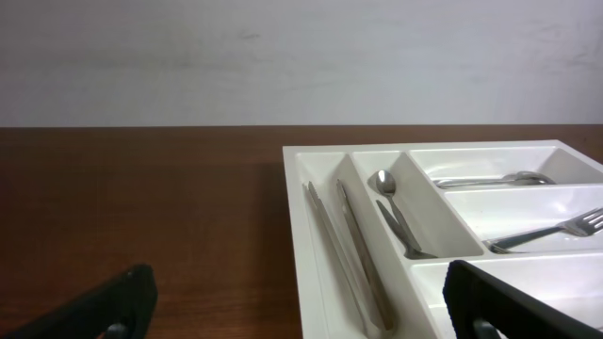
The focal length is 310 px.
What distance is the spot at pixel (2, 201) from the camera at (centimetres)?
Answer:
39.0 cm
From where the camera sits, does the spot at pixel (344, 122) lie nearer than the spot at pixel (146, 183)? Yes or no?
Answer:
no
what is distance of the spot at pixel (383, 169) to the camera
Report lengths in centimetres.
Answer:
45.4 cm
